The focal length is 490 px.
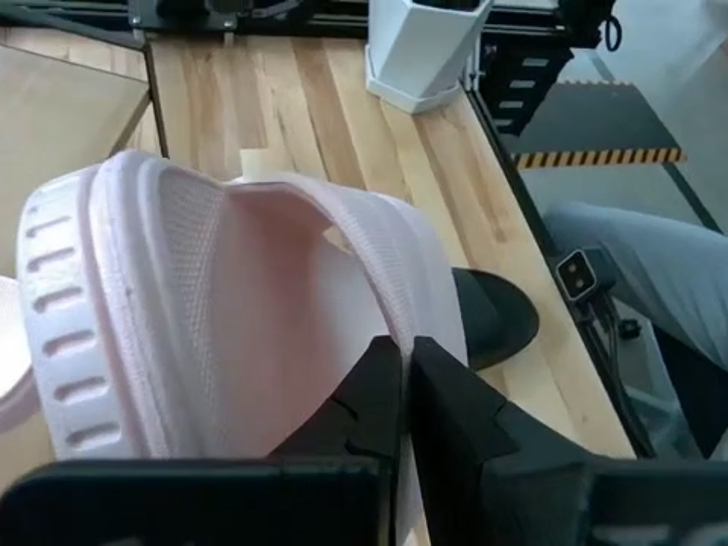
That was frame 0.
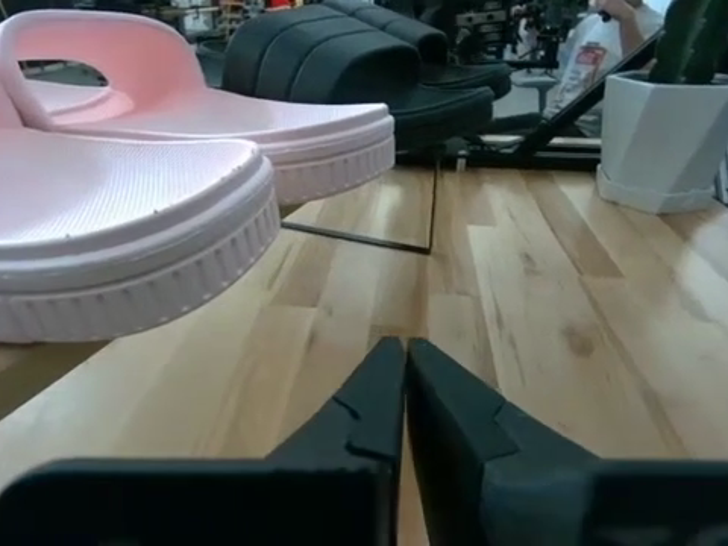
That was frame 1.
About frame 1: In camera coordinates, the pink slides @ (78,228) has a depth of 10 centimeters.
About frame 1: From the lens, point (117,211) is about 11 centimeters away.
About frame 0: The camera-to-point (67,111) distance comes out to 34 centimeters.
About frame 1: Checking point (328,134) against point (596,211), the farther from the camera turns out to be point (596,211).
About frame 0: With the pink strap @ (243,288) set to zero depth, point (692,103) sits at 235 centimeters.
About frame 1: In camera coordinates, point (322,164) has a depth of 16 centimeters.
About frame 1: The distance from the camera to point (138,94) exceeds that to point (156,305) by 14 centimeters.
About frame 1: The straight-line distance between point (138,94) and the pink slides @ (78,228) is 17 centimeters.
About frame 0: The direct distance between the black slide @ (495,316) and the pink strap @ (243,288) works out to 34 centimeters.
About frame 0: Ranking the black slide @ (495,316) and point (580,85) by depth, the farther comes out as point (580,85).
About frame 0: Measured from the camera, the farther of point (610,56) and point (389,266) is point (610,56).
